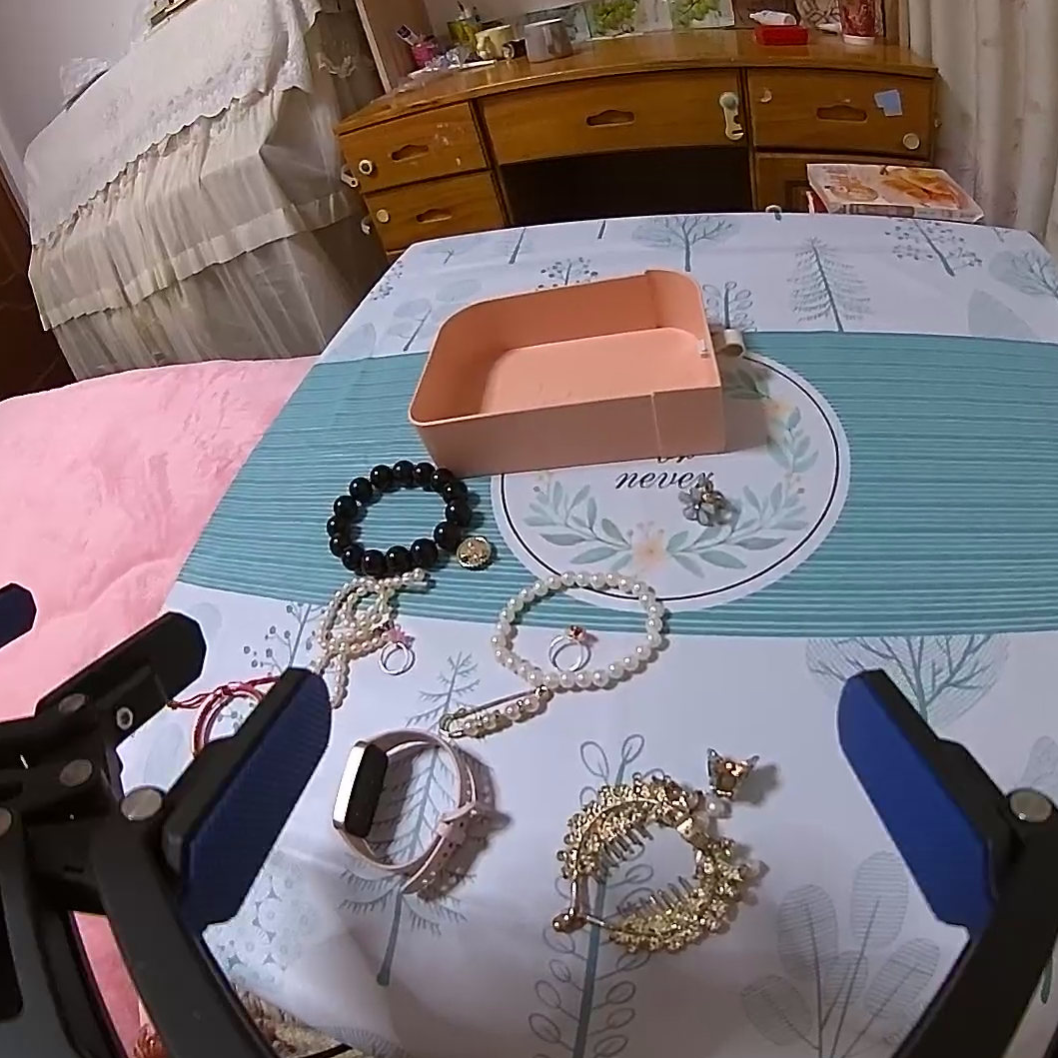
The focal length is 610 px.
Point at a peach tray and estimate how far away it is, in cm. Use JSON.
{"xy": [607, 369], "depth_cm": 40.1}
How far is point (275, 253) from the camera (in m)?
1.21
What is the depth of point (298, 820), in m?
0.24
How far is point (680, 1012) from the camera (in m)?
0.16
